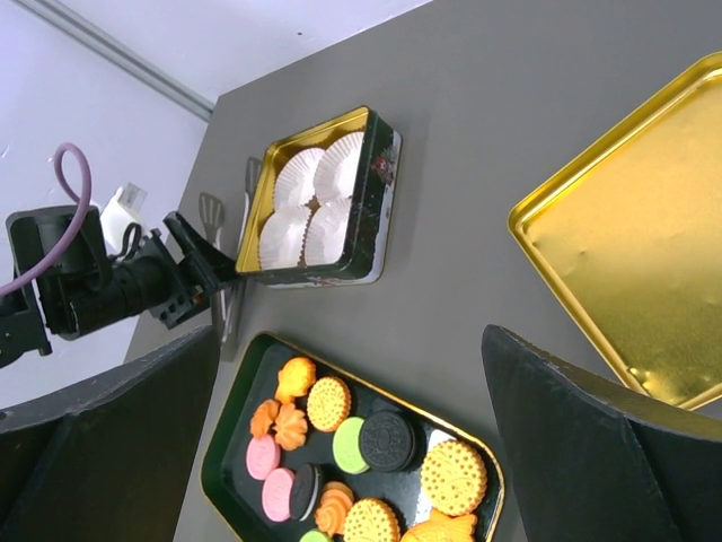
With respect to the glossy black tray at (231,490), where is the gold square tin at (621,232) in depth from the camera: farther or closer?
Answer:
closer
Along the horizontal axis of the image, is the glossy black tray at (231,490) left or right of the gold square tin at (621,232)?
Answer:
left
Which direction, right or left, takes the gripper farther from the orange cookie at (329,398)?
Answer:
right
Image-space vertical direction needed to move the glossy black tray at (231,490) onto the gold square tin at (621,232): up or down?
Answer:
up
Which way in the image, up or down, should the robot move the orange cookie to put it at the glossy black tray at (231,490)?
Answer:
down
